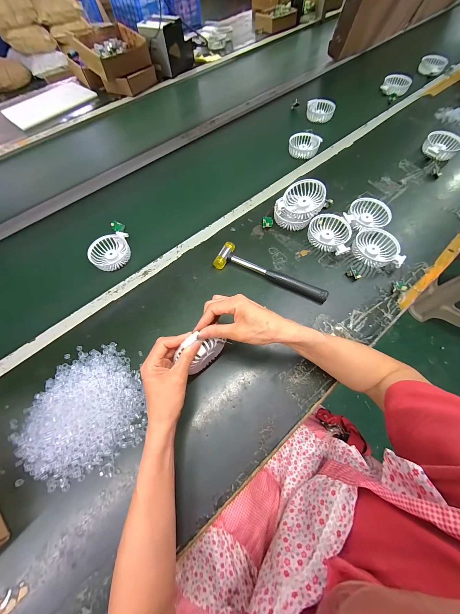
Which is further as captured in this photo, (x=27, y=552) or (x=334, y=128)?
(x=334, y=128)

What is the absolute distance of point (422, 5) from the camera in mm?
1014

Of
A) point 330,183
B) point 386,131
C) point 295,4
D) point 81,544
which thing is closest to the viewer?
point 81,544

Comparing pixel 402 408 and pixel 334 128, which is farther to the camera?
pixel 334 128

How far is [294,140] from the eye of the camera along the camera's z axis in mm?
692

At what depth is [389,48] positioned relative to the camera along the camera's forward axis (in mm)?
1118

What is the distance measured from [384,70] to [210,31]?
0.870 m

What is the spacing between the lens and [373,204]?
21.78 inches

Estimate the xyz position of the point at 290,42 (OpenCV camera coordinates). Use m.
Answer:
(0.319, -1.390, 1.209)

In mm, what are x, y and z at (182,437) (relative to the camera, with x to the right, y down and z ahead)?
(-76, 209, 367)

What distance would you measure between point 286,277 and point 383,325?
0.678 ft

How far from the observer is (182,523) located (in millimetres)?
322

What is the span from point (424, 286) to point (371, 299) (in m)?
0.118

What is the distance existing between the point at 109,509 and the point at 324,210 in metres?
0.720

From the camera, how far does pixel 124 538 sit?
0.863 ft

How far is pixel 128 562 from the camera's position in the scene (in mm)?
255

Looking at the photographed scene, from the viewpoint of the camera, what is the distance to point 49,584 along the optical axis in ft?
0.974

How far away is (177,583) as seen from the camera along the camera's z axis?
13.66 inches

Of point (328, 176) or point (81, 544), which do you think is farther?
point (328, 176)

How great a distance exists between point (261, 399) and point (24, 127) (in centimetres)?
123.7

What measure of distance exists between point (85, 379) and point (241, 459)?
0.930 feet

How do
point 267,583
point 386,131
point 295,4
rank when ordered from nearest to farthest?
point 267,583 < point 386,131 < point 295,4

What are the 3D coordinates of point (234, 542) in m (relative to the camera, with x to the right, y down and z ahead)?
(0.007, 0.349, 0.340)
